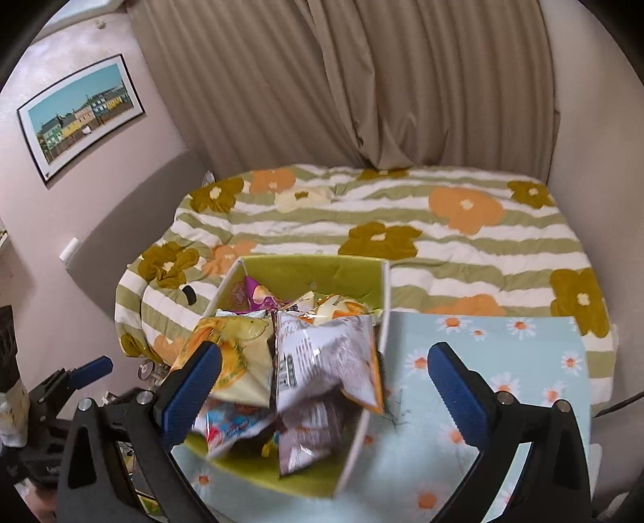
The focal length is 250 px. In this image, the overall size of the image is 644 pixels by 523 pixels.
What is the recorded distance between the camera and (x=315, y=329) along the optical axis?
0.702ft

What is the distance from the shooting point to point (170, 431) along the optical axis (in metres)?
0.056

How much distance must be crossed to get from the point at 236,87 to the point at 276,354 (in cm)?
143.7

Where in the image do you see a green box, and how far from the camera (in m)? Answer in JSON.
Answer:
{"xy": [314, 274], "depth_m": 0.384}

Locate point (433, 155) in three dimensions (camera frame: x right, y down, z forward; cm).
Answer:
(56.8, -60.5, 107.5)

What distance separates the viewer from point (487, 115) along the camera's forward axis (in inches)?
32.57

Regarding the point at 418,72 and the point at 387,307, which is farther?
the point at 418,72

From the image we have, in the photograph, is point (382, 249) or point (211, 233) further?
point (211, 233)

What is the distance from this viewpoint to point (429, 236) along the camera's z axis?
2.432 ft

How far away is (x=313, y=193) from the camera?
1.035m

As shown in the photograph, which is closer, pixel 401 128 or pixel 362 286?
pixel 362 286

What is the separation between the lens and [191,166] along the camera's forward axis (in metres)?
1.275

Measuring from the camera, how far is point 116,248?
88.0 centimetres

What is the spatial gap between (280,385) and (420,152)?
122.7cm

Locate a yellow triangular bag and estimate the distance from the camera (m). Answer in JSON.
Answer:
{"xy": [234, 354], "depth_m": 0.207}

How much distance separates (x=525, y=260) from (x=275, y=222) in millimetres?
947

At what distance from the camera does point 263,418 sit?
9.48 inches

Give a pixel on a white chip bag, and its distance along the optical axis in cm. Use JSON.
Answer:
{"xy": [322, 354], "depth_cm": 19.9}

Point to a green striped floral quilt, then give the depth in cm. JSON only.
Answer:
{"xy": [403, 225], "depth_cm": 80.2}

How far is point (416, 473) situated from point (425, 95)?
4.214 feet

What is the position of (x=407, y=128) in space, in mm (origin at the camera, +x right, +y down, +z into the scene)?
(406, -702, 997)
